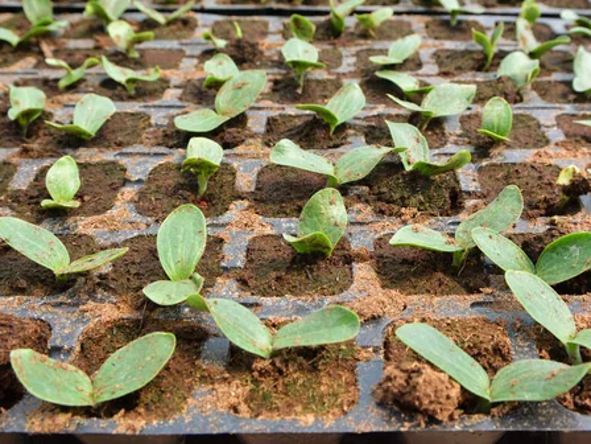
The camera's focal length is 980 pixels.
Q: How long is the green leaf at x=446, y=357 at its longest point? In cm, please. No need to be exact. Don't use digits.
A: four centimetres
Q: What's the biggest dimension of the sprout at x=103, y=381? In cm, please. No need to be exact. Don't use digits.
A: five centimetres
